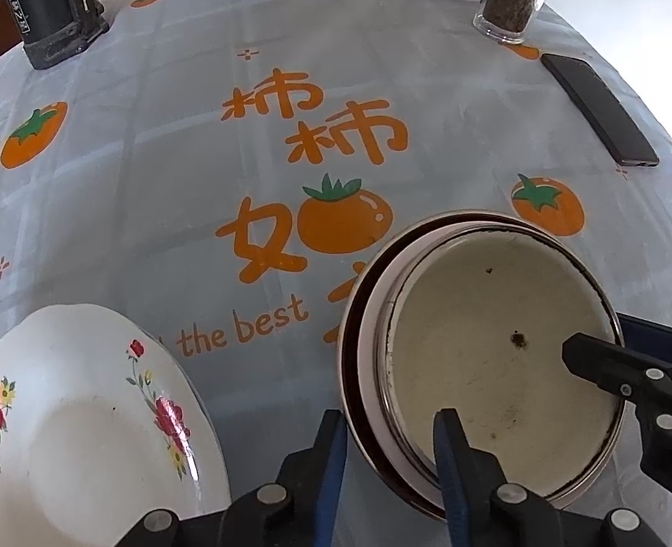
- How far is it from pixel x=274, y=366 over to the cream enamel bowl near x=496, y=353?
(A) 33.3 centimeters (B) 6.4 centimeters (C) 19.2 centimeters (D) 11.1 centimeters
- D
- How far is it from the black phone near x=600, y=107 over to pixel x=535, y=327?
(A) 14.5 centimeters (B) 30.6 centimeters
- B
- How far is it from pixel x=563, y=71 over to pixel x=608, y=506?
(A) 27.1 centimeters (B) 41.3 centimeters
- B
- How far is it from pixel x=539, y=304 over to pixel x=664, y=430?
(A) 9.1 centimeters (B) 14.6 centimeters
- A
